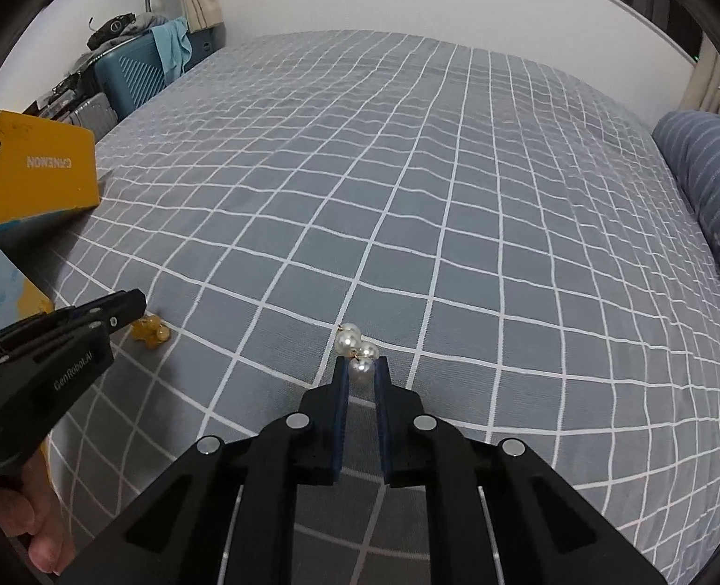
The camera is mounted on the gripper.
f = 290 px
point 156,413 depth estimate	13 cm.
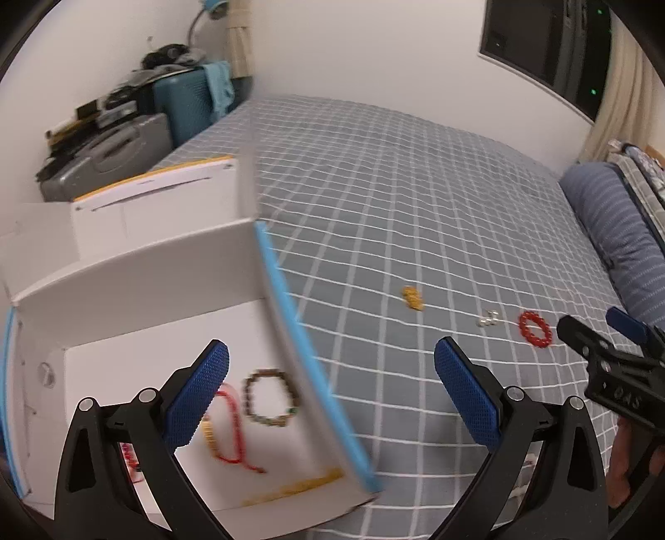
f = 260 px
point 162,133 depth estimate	60 cm.
